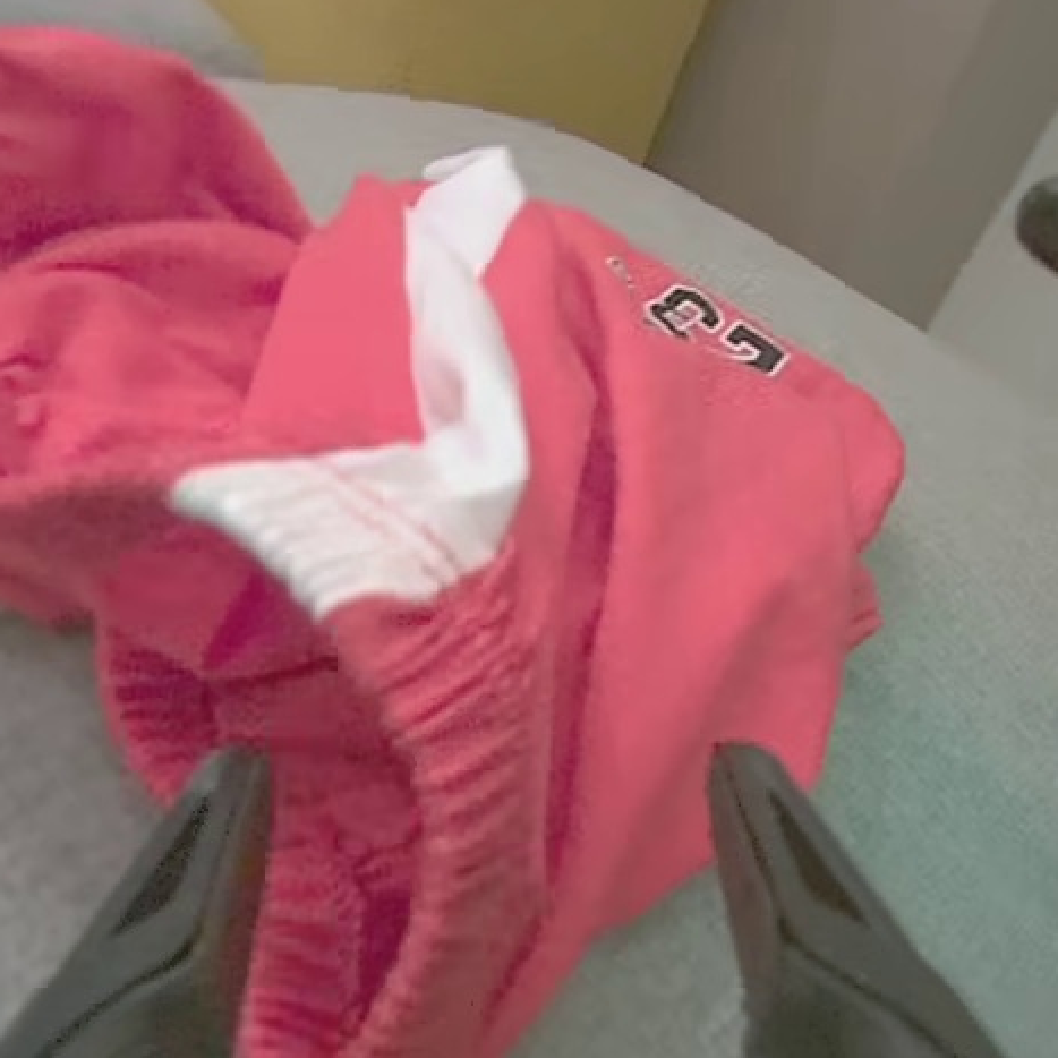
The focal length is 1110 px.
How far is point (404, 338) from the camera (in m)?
0.147
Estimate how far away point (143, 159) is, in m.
0.174
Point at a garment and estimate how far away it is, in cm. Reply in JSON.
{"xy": [447, 499], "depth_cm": 11.2}
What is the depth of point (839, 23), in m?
0.766
